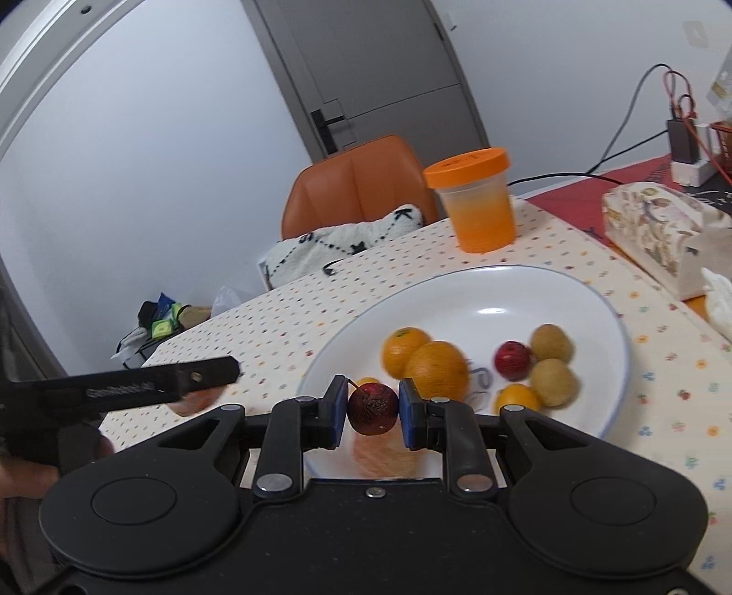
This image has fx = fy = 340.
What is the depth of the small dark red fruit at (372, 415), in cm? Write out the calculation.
Real size ≈ 2.0 cm
Opposite edges: (372, 382), (372, 435)
Size in pixels = 435 − 382 = 53 px
Distance = focal length × real size ÷ size in pixels = 340 × 2.0 ÷ 53 = 12.8 cm
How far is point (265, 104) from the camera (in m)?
1.428
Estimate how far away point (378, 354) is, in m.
0.265
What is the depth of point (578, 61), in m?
0.653
